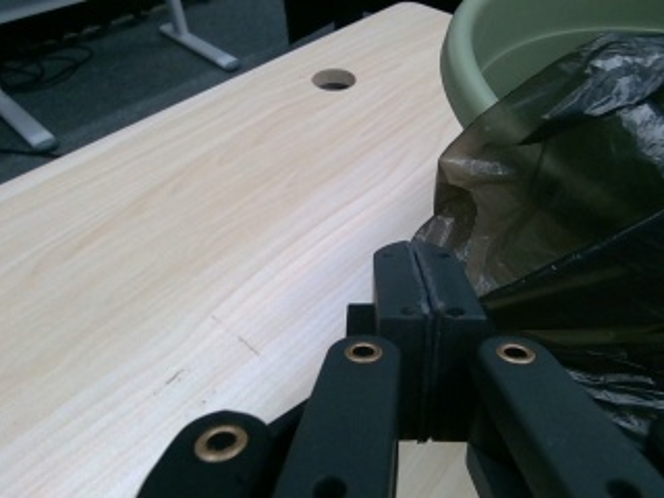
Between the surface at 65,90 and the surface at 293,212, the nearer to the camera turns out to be the surface at 293,212.
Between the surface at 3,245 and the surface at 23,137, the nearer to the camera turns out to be the surface at 3,245.
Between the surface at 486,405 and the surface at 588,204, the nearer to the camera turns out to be the surface at 486,405.
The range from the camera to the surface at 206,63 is 75 in.
